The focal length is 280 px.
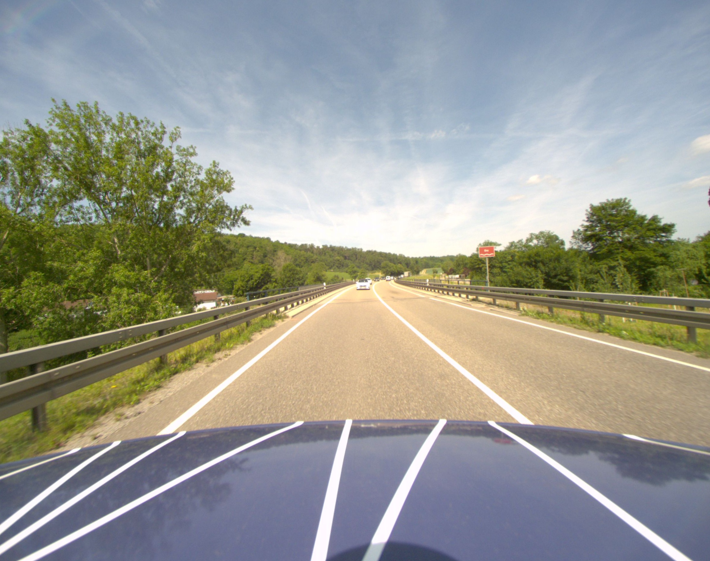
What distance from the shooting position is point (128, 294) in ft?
65.9

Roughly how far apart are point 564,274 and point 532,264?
4.22m

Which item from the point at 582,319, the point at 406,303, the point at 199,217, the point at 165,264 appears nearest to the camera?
the point at 582,319

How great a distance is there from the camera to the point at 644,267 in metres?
43.3

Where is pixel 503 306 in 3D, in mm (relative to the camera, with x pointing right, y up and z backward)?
(7154, -1280, -13622)

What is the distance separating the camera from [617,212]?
1807 inches

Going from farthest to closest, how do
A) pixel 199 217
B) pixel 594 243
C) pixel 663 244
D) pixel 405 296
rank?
pixel 594 243
pixel 663 244
pixel 199 217
pixel 405 296

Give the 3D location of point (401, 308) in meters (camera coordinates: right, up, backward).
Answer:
(2.40, -1.49, -14.51)

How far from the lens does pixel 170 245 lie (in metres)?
25.9

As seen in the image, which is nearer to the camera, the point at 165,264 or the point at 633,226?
the point at 165,264

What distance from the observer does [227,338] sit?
25.4ft

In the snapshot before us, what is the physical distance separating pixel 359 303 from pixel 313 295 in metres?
3.50

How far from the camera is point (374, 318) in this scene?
11283mm

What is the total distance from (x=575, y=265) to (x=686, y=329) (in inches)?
1724

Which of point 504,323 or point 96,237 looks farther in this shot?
point 96,237

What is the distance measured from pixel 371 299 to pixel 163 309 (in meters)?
16.3

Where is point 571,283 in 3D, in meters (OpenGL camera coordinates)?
(31.32, -0.54, -40.88)

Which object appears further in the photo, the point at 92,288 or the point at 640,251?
the point at 640,251

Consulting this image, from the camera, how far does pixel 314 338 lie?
792 cm

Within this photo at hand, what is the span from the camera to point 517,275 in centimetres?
4273

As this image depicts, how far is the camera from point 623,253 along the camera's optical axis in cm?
4530

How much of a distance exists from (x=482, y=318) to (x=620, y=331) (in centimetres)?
384

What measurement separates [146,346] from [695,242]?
6426cm
